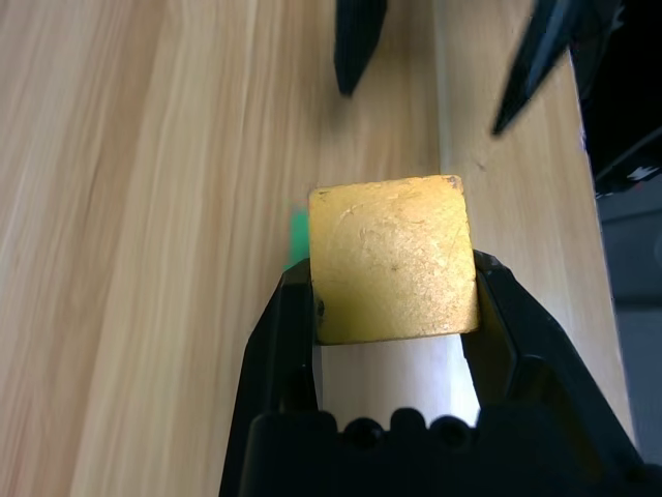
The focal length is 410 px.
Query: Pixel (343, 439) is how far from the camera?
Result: 6.1 cm
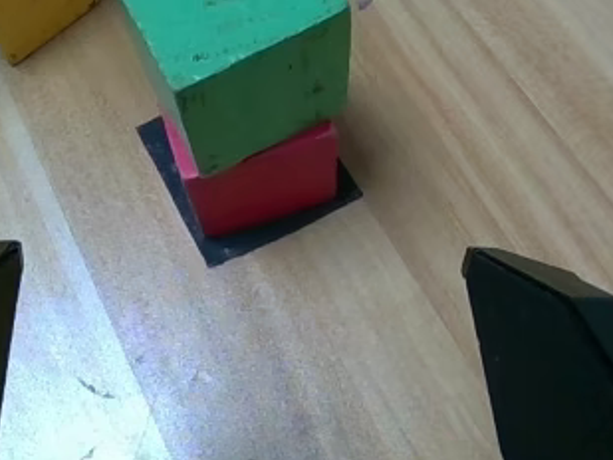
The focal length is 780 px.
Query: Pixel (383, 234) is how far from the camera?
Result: 22.5 cm
